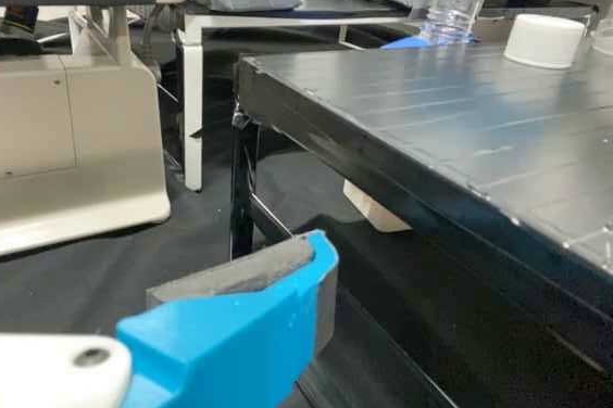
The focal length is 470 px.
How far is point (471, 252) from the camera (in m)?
0.145
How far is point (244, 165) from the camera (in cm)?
29.0
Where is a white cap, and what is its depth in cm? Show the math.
Position in the image: (543, 41)
Opposite edges: (539, 67), (549, 17)
Apparent span = √((549 - 539)² + (67 - 17)²) = 51 px
Physical span ≈ 2.9 cm
Depth = focal length × physical span / apparent span = 470 × 2.9 / 51 = 26.7 cm
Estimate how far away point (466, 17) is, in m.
0.346
